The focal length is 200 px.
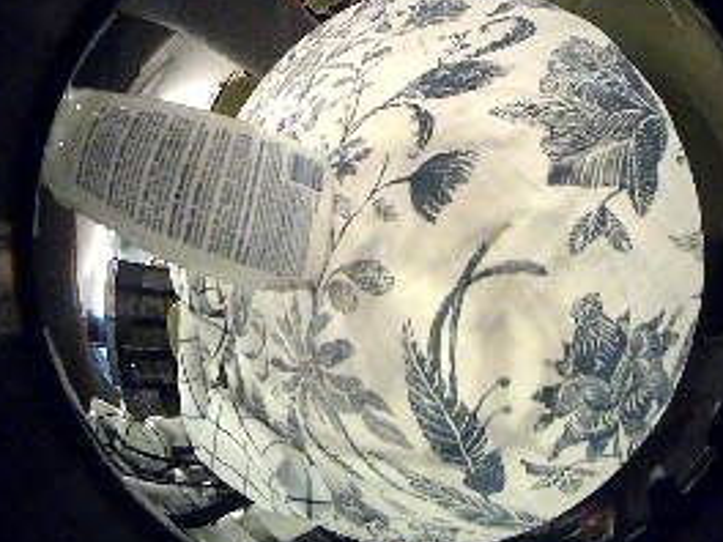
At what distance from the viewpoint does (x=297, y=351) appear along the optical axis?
154 mm

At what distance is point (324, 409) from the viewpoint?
0.135 m

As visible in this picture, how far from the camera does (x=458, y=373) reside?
8.0 centimetres

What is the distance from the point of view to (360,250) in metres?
0.118

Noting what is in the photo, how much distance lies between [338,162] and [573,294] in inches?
6.11

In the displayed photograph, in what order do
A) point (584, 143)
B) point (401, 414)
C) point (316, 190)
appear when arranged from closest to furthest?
point (584, 143)
point (401, 414)
point (316, 190)

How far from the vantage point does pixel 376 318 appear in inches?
4.27

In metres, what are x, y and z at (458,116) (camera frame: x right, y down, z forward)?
(0.048, -0.081, 0.081)

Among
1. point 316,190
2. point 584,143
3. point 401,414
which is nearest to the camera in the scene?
point 584,143

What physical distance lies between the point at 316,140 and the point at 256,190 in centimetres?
10.0

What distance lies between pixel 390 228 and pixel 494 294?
2.36 inches

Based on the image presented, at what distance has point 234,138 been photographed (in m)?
0.078

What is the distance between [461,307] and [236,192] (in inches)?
4.37

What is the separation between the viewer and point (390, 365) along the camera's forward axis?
0.103 m

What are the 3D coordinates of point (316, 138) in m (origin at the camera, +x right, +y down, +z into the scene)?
(-0.044, -0.113, 0.160)

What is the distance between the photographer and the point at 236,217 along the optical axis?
8.7 cm

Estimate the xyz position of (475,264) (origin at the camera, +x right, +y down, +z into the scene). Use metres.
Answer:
(0.047, -0.002, 0.078)

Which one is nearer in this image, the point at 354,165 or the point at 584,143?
the point at 584,143

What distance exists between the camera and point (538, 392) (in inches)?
2.29

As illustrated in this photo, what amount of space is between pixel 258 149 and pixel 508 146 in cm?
12.0

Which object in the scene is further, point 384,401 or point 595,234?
point 384,401

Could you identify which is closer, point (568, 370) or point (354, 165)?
point (568, 370)

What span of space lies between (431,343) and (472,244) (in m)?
0.048
